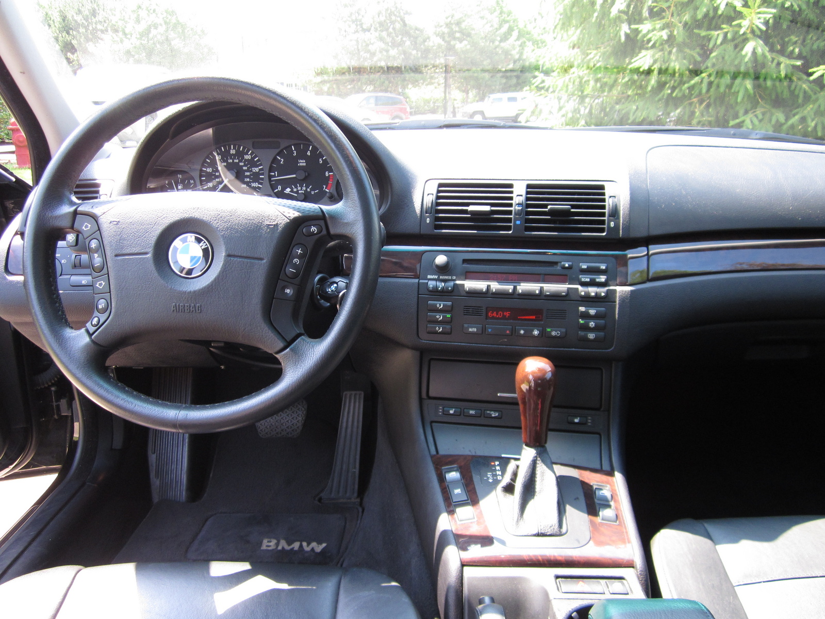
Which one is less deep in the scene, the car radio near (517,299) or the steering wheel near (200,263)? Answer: the steering wheel
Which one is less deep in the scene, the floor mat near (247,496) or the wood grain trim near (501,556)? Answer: the wood grain trim
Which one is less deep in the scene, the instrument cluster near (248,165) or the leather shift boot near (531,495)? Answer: the leather shift boot
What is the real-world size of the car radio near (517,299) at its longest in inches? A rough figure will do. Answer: 9 inches
